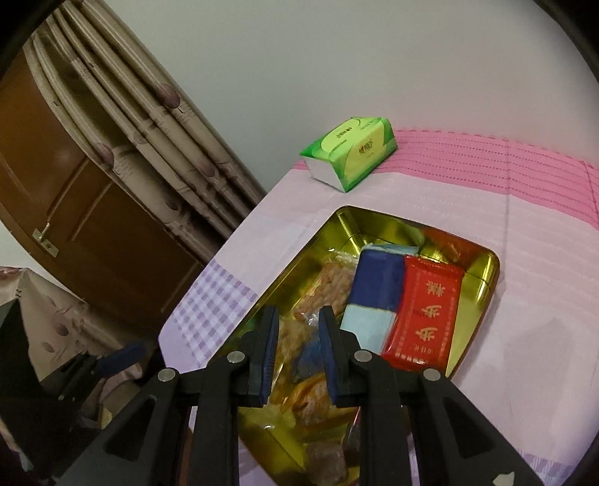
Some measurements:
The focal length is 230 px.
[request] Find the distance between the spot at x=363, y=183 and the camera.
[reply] 32.7 cm
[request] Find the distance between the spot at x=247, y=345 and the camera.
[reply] 8.9 cm
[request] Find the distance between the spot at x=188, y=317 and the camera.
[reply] 35.3 cm
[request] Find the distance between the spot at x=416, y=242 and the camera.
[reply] 20.4 cm
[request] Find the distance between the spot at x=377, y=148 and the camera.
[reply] 31.8 cm
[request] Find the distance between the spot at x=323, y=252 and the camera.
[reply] 25.1 cm
